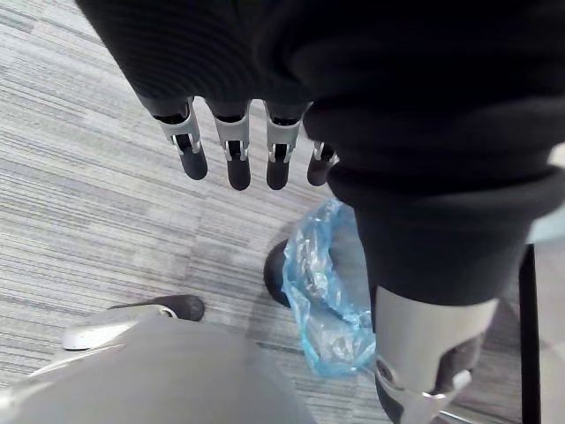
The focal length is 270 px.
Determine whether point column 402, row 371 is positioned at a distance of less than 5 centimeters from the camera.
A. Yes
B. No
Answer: B
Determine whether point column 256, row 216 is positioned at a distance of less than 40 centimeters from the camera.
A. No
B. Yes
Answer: A
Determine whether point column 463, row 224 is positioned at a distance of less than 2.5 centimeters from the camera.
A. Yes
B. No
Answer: B
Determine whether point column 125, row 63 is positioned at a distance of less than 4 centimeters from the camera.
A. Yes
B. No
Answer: B
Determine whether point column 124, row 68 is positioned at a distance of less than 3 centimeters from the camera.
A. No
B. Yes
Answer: A
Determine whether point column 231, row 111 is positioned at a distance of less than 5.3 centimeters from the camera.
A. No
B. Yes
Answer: A
